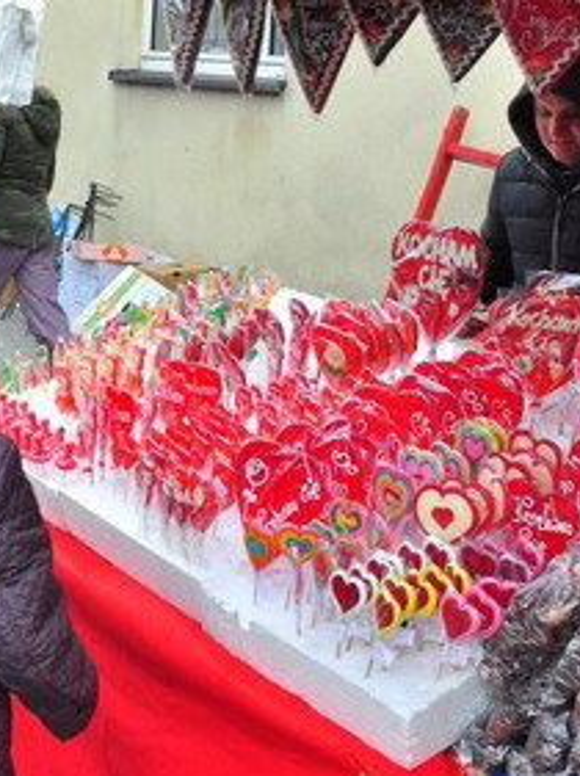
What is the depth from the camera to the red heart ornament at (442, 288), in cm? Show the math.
Opposite edges: (434, 224), (434, 342)
Physical span parallel to the image plane ≈ 28.6 cm
Span in pixels = 342 - 224 = 118 px
Focal length ≈ 1110 px
Distance = focal length * physical span / span in pixels = 1110 * 28.6 / 118 = 269.0 cm
